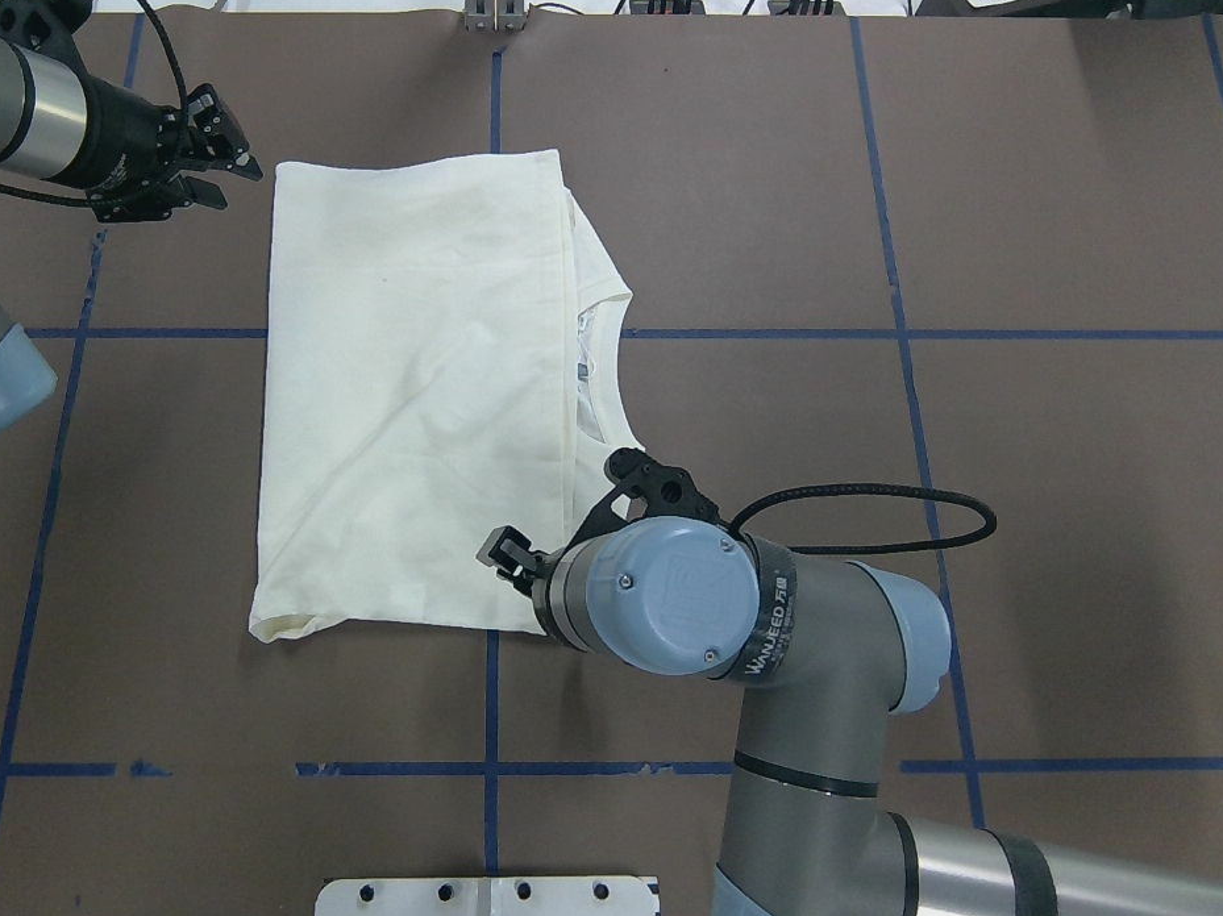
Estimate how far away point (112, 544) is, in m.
0.823
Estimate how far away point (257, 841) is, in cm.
73.6
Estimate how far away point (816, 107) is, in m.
1.001
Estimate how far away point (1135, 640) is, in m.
0.799
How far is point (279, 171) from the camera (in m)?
0.954
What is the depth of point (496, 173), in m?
0.946
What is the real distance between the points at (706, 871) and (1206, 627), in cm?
49.3
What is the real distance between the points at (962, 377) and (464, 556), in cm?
51.3
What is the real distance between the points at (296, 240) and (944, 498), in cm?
66.1
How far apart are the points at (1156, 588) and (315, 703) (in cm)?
74.7
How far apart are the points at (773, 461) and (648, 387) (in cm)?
13.6
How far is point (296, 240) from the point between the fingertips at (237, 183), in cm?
15.3
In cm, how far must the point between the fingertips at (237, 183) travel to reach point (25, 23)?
19.2
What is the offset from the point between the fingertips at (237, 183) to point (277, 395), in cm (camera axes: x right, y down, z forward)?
0.8, 17.0, 9.5
